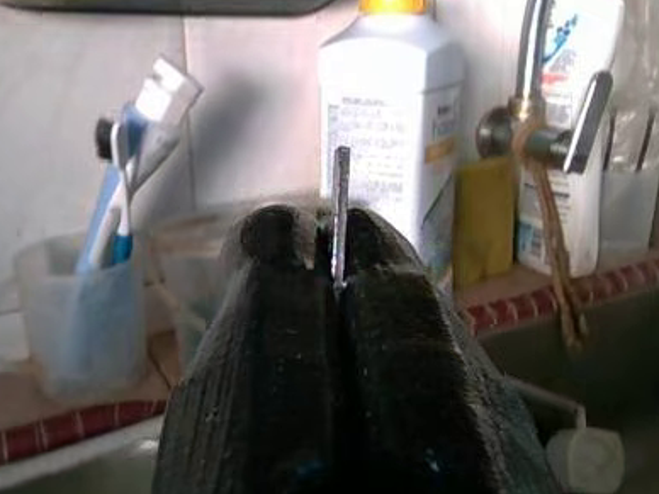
Is it the case that the spot at pixel (41, 235) lies farther from the camera than the spot at pixel (493, 303)? True or false?
Answer:
False
What's the z-distance of the spot at pixel (517, 165) from the camera in millimetres? Digits only.
Answer:
532
Looking at this photo, what's the depth of the spot at pixel (435, 38) in millimetres? Digits only.
Answer:
390
Estimate, in the real 3D scene, the distance from the spot at pixel (208, 196) to the spot at pixel (603, 146). [millimetres] Digits only.
Answer:
299
closer one? the spot at pixel (208, 196) / the spot at pixel (603, 146)
Answer:
spot at pixel (208, 196)
